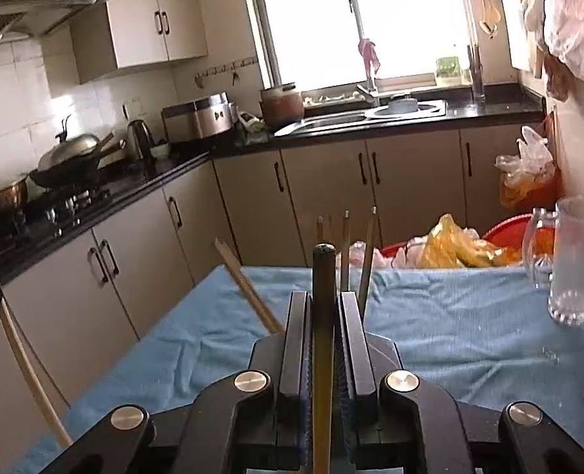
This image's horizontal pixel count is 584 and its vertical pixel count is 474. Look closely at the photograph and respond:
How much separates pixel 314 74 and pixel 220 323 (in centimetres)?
186.5

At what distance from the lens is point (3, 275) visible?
0.894m

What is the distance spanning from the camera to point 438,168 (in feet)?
4.724

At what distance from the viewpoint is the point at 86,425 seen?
16.99 inches

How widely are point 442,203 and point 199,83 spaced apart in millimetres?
1610

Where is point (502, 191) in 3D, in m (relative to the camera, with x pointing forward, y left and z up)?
(1.203, -0.712, 0.143)

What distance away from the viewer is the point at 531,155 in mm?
1061

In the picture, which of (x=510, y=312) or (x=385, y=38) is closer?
(x=510, y=312)

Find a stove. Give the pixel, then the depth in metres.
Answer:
(66, 199), 1.287 metres

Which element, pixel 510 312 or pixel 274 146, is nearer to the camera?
pixel 510 312

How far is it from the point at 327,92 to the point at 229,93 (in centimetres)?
58.8

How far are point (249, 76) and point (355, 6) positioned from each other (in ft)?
2.363

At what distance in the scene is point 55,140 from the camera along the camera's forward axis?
5.161 feet

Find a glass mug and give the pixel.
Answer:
[579, 261]

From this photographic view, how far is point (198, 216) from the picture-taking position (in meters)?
1.723

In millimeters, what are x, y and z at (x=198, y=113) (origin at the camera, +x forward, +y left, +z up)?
(1718, 432, 554)

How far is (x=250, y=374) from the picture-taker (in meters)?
0.085

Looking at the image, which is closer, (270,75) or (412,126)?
(412,126)

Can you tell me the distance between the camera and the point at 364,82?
77.85 inches
